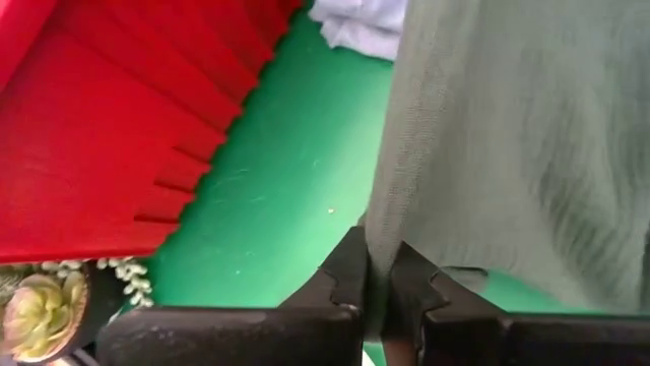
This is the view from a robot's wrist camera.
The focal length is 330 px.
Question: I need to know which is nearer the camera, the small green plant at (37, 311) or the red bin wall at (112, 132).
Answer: The red bin wall

